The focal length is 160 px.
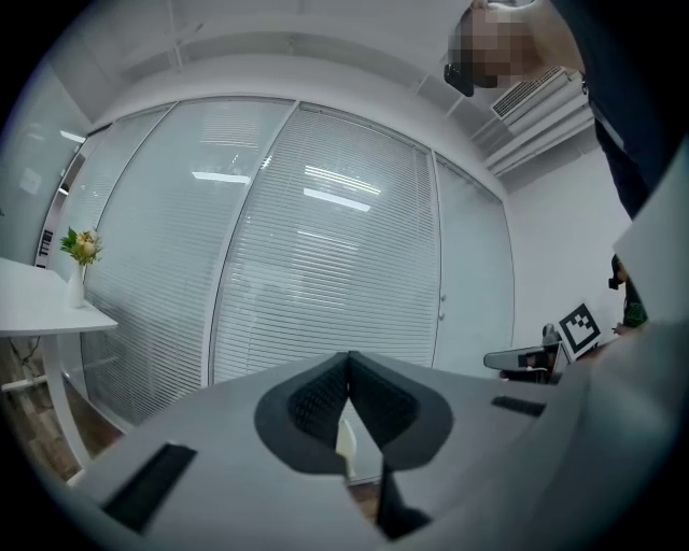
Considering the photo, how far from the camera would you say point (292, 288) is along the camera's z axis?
585 millimetres

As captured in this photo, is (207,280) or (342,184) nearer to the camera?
(207,280)

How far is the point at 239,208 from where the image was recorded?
534 millimetres

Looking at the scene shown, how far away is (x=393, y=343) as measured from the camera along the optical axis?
2.209 feet

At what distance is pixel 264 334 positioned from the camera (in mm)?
543

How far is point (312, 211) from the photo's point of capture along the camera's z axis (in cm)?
62.7

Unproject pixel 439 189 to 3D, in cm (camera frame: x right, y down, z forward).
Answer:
(56.9, -51.6, 83.4)

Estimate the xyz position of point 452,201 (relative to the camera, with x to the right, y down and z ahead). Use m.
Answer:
(0.683, -0.469, 0.872)

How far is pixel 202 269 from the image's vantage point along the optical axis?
1.562ft

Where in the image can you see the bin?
(346, 439)

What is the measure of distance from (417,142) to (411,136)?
0.185 feet

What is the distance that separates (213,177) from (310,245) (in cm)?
51.8

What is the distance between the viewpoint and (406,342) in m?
0.691

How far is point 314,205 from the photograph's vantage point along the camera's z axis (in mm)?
632

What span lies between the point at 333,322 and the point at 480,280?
0.980 metres

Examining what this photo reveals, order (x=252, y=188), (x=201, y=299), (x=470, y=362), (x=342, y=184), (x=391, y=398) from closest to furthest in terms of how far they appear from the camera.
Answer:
(x=391, y=398)
(x=201, y=299)
(x=252, y=188)
(x=342, y=184)
(x=470, y=362)

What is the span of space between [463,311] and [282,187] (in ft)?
3.666

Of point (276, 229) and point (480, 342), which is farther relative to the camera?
point (480, 342)
